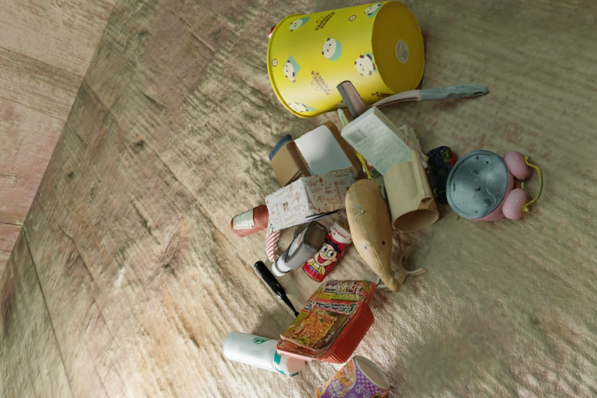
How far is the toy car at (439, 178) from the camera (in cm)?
105.1
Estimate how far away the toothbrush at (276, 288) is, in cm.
131.6
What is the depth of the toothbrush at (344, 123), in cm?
116.7
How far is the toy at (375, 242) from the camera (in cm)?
105.1
